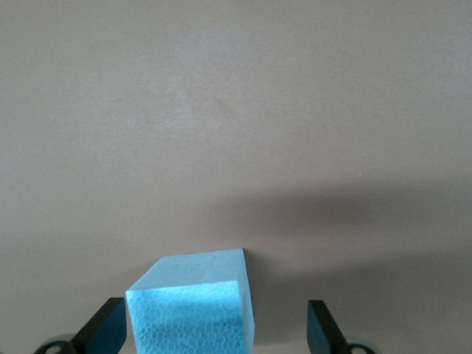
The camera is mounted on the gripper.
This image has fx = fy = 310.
<question>I need to line up with the blue block. How far sideways?</question>
<answer>Left: 1.3 cm.</answer>
